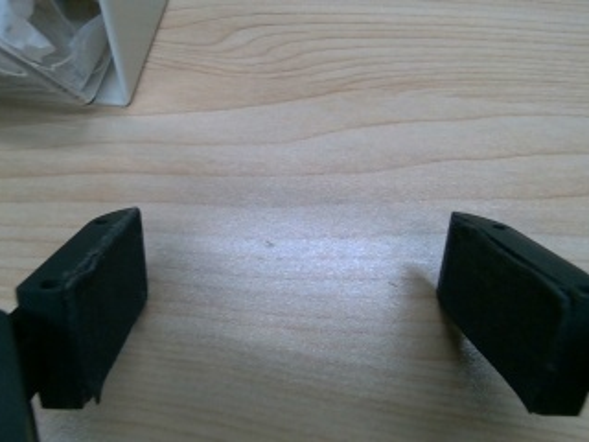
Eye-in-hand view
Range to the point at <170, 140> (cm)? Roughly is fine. 12 cm
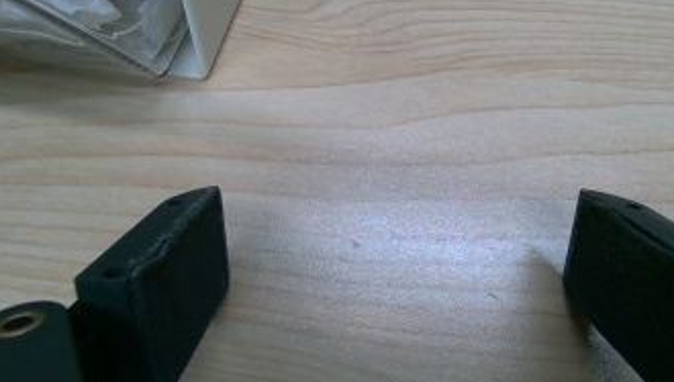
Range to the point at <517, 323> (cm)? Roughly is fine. 9 cm
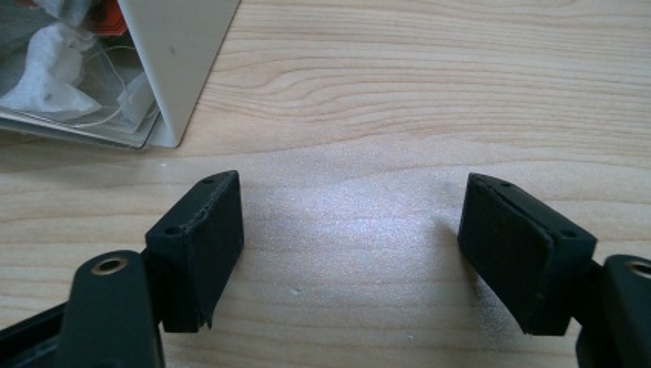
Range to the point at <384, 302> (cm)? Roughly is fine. 10 cm
